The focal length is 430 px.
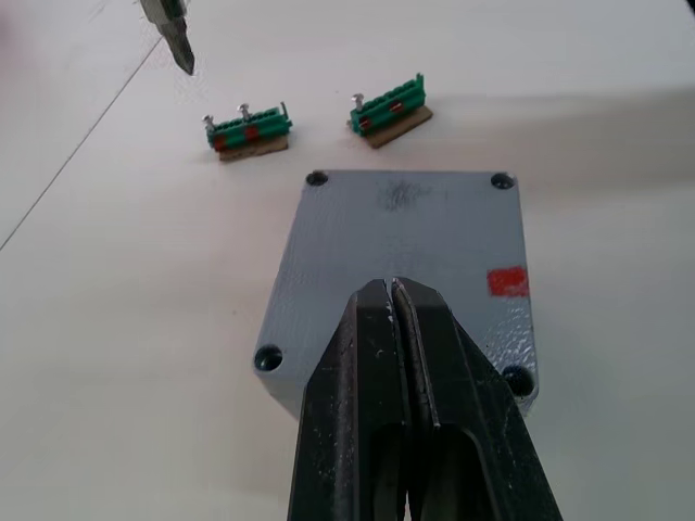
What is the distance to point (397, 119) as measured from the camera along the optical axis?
0.801 ft

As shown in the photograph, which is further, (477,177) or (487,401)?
(477,177)

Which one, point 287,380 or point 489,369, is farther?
point 287,380

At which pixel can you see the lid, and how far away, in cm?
(404, 244), 12.7 cm

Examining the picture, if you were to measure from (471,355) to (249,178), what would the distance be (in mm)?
195

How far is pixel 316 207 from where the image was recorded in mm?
140

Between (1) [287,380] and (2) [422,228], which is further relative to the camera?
(2) [422,228]

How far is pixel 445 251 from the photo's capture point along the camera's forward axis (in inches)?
4.87

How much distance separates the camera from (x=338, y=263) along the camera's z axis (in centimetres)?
12.6

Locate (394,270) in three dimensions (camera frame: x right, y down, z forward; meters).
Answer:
(0.013, 0.003, 0.122)

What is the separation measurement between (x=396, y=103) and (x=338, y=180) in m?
0.11

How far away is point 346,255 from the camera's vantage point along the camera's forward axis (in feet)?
0.42

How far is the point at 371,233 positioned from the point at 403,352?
2.52 inches

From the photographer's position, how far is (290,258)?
129 mm

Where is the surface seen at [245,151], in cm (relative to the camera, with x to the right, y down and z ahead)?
(-5.8, -6.2, 24.5)

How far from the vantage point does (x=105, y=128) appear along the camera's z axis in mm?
281

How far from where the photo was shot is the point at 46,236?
0.763 feet

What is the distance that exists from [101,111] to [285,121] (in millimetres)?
146
